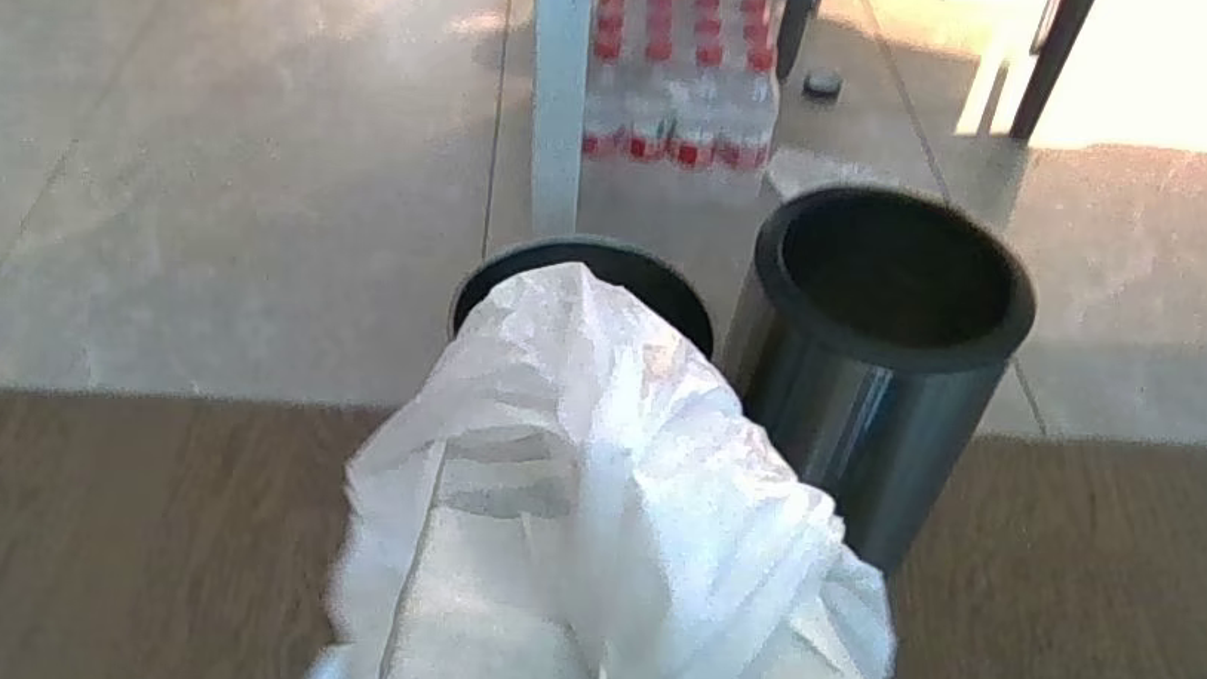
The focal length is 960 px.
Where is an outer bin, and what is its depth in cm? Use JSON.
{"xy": [888, 304], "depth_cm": 83.8}
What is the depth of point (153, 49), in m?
1.600
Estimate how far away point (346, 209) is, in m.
1.300
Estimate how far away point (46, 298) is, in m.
1.187
